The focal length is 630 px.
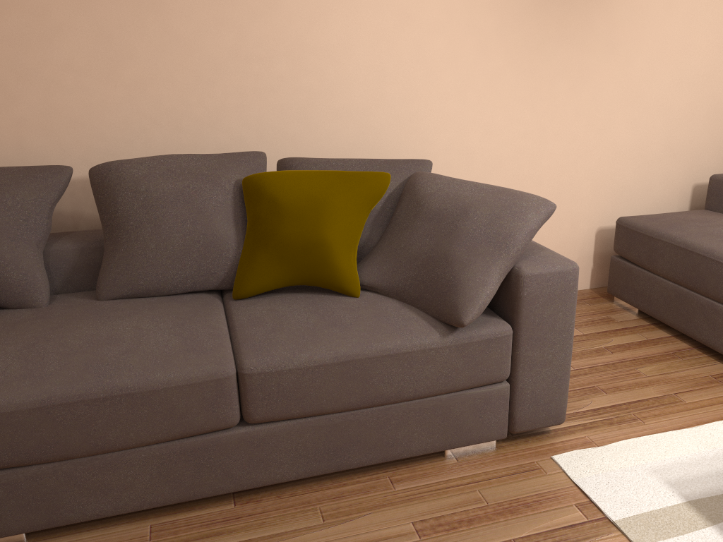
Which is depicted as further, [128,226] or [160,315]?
[128,226]

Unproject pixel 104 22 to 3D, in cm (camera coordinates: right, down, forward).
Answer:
(-120, -116, 293)

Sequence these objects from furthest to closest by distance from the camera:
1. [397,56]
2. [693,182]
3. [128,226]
1. [693,182]
2. [397,56]
3. [128,226]

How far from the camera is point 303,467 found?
2.26 meters

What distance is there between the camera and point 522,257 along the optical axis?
2397 mm

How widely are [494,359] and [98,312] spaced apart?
5.09 feet

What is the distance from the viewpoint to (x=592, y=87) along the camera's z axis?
3.72 metres

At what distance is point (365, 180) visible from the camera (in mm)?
2616

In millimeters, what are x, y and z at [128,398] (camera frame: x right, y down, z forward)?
(-740, 406, 1993)

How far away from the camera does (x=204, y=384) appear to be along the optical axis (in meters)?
2.05

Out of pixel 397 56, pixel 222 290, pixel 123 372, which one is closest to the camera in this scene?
pixel 123 372

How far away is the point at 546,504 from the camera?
7.21 feet

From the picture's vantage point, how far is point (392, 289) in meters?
2.51

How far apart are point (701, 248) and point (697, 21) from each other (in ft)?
5.06

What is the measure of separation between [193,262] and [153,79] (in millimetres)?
1042

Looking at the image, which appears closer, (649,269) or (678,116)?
(649,269)

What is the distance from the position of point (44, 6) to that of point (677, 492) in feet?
10.8

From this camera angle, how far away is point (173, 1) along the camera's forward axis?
2.98 meters

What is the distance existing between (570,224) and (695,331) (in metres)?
1.02

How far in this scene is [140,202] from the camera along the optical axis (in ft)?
8.61

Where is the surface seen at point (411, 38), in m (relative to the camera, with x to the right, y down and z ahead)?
(0.27, -1.24, 3.34)

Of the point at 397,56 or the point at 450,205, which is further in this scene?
the point at 397,56

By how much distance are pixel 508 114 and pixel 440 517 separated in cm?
237
